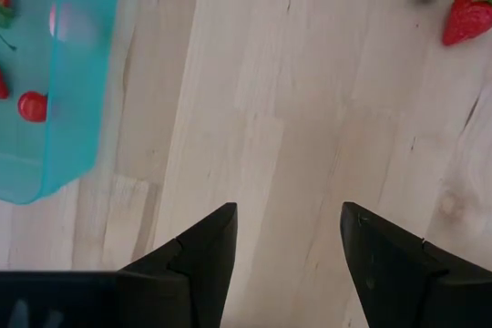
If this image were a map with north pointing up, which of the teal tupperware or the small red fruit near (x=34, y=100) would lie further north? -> The small red fruit
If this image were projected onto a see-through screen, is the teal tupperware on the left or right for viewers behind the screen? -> Right
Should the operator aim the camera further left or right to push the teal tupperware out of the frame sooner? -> Right
